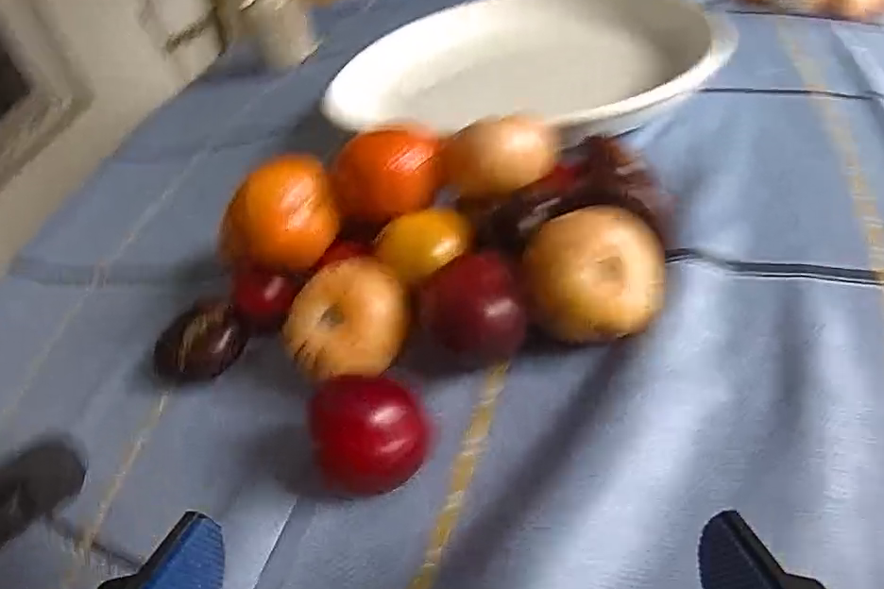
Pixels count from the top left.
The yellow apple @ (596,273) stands 37 millimeters high.
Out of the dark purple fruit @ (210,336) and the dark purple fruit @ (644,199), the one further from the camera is the dark purple fruit @ (210,336).
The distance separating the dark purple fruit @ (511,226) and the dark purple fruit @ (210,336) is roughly 144 millimeters.
